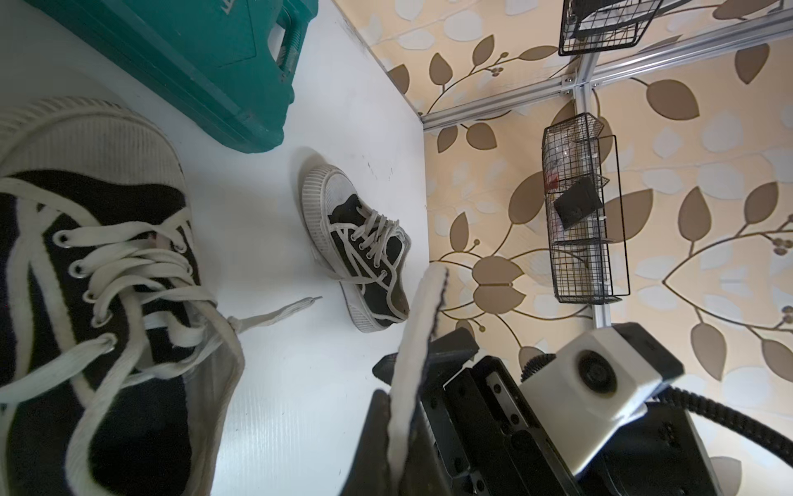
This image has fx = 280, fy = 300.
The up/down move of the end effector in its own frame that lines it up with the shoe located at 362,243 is 6.6 cm down.
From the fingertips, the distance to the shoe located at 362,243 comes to 26.5 cm.
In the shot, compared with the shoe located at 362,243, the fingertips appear lower.
